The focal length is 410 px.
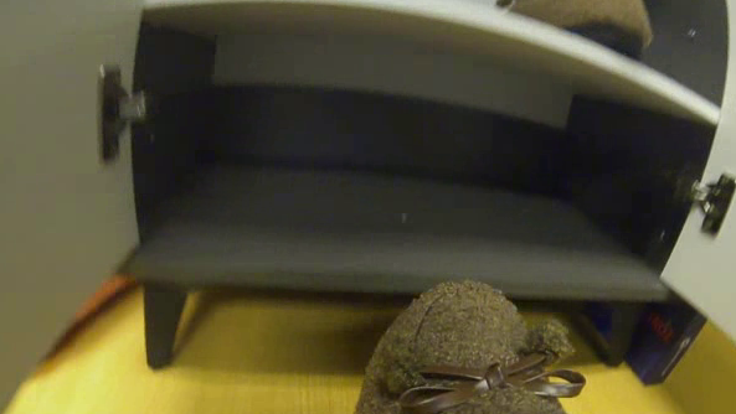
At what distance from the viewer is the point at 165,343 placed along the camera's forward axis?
0.962 feet

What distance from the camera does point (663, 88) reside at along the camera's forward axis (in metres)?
0.227

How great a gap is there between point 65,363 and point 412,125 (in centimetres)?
47.0

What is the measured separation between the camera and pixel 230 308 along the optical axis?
0.379 meters

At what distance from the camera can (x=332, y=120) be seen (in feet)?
1.469

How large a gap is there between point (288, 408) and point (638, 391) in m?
0.366

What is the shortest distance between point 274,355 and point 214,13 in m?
0.317

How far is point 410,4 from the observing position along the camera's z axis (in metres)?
0.198

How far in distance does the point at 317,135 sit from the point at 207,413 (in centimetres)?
34.8

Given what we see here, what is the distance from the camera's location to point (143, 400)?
25.3 centimetres

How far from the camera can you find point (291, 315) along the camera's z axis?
0.380 m

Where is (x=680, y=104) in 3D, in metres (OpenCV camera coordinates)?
(0.244, -0.112, 0.237)

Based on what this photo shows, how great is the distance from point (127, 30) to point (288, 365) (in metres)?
0.318

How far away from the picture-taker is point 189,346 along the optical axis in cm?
32.1

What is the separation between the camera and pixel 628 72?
0.729 ft

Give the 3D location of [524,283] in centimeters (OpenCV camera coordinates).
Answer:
(11.0, 5.7, 25.9)

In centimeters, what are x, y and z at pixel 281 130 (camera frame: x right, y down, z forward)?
(-9.9, -10.4, 44.9)
